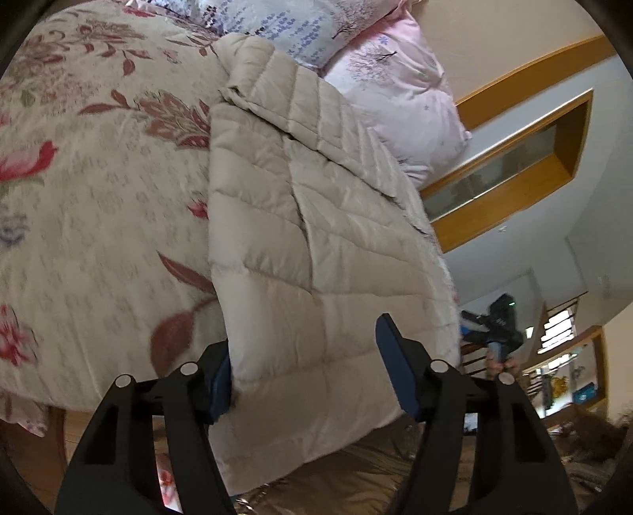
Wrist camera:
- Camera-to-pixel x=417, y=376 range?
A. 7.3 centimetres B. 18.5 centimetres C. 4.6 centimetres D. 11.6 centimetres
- A
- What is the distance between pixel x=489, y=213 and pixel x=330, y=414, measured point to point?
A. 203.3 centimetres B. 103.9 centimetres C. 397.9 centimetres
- A
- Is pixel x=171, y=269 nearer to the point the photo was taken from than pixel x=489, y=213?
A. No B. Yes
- B
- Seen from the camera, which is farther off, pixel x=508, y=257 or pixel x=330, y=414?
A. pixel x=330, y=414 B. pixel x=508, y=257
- B
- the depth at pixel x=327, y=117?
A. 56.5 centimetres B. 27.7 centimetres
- B
